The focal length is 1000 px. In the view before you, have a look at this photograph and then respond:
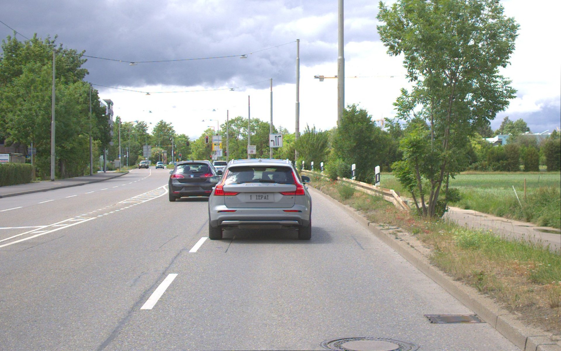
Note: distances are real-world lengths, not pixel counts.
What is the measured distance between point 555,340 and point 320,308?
3012 millimetres

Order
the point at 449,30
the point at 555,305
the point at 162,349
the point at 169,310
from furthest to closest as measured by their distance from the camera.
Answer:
the point at 449,30 > the point at 169,310 > the point at 555,305 > the point at 162,349

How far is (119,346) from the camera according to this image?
27.6 feet

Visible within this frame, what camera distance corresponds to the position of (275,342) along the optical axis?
336 inches

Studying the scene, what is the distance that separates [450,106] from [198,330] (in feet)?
35.5

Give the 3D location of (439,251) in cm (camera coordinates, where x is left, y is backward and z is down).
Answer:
(-239, -1493, 119)

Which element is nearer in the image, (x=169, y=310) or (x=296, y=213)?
(x=169, y=310)

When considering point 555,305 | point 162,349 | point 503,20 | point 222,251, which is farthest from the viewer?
point 503,20

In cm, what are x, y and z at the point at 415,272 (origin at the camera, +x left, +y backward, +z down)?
(-186, -1363, 136)

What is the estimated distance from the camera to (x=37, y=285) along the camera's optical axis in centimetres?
1209

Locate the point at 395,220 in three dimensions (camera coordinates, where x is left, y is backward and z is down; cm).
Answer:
(-239, -2041, 99)

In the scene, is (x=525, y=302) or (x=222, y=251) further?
(x=222, y=251)

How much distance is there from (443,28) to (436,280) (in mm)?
7044

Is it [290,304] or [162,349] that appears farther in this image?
[290,304]

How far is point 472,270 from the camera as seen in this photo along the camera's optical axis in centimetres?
1177

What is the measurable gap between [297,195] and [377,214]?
23.4 ft

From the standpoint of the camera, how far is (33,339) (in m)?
8.44

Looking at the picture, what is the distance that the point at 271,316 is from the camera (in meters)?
9.74

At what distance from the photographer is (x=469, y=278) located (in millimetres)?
11190

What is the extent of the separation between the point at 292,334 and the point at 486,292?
7.96 feet

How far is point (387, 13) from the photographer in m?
19.9

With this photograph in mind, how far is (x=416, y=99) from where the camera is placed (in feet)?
64.0

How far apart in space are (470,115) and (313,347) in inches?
449
